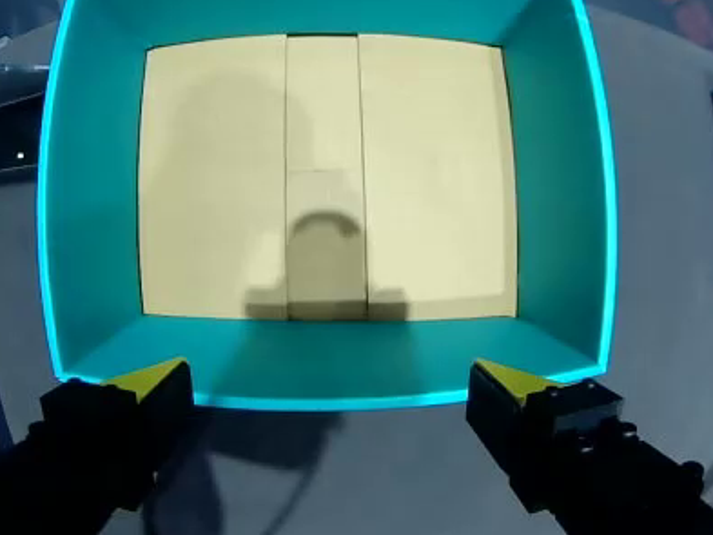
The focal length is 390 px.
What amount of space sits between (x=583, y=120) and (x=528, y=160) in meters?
0.090

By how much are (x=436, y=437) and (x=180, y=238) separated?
0.317 meters

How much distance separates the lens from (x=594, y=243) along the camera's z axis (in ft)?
0.729

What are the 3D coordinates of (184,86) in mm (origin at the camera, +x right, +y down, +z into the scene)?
(-162, -167, 305)

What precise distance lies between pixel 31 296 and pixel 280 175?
1.075ft

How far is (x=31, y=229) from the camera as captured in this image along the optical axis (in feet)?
1.034

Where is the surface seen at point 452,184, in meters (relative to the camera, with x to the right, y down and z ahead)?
(0.086, -0.073, 0.331)

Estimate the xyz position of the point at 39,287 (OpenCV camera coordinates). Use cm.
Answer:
(-35.4, 3.3, 32.3)

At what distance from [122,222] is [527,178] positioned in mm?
363

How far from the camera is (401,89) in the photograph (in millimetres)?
317

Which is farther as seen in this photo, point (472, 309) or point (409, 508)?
point (409, 508)

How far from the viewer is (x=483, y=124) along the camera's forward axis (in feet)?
1.067

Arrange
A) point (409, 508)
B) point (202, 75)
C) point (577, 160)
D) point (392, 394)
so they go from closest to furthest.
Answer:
point (392, 394), point (577, 160), point (202, 75), point (409, 508)

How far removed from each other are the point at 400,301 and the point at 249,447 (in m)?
0.214

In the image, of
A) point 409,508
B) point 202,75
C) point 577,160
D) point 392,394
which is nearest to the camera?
point 392,394

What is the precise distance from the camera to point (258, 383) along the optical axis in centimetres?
22.0

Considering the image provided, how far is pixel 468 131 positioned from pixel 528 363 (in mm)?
210

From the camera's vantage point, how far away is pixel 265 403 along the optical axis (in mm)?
203

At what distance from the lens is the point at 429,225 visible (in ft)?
1.095

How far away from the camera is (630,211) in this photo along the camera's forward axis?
350mm

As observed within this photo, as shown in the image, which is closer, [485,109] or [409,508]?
[485,109]

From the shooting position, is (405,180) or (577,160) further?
(405,180)

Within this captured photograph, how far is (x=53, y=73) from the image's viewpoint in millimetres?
173
